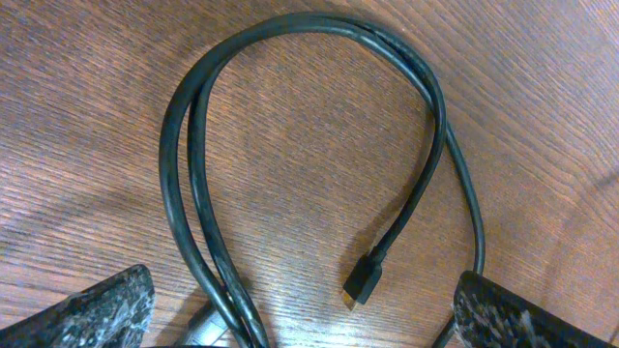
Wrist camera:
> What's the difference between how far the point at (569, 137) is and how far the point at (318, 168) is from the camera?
6.3 cm farther.
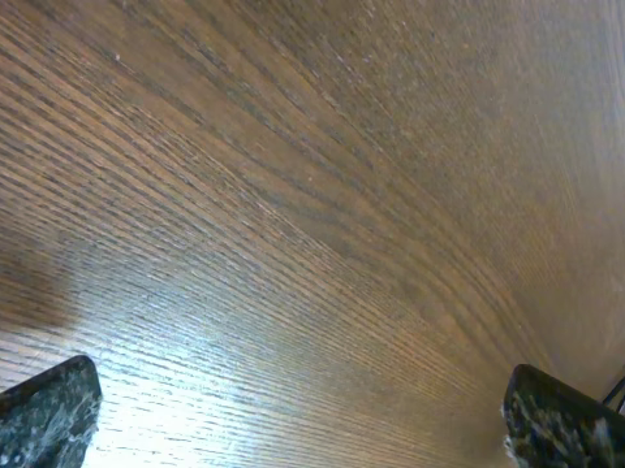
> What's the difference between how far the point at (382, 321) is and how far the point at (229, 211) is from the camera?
6.1 cm farther.
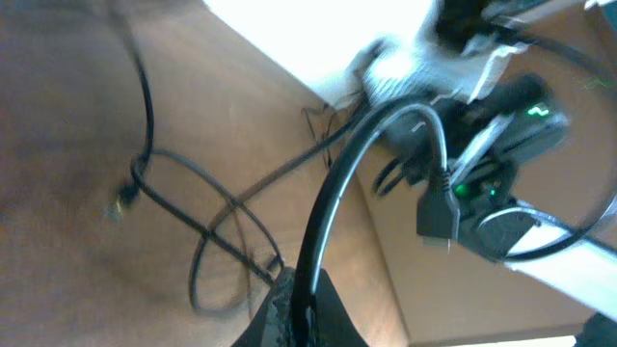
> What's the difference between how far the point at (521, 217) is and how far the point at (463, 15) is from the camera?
6.0 cm farther.
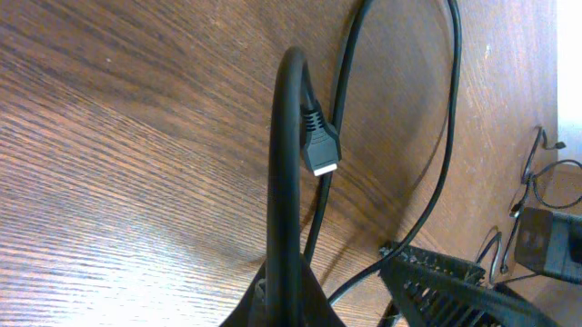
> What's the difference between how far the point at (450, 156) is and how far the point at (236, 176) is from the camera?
15.5 cm farther.
